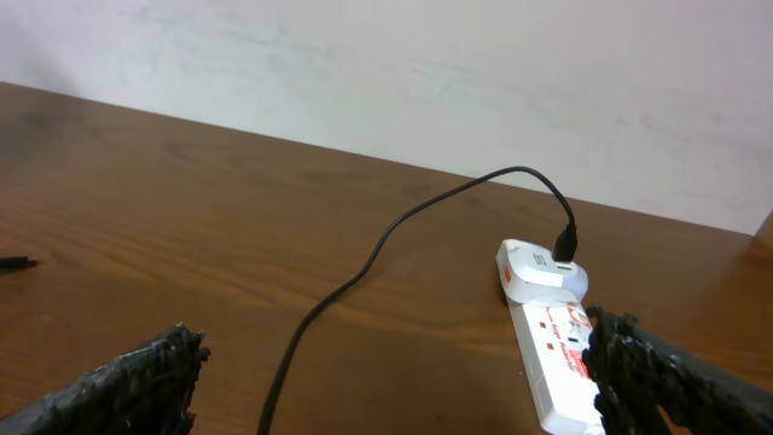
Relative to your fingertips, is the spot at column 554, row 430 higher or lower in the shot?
lower
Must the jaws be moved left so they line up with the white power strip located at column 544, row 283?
nope
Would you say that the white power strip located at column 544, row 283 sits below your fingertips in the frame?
nope
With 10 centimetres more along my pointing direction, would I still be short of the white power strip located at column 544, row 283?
yep
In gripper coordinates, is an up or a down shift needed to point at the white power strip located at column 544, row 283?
down
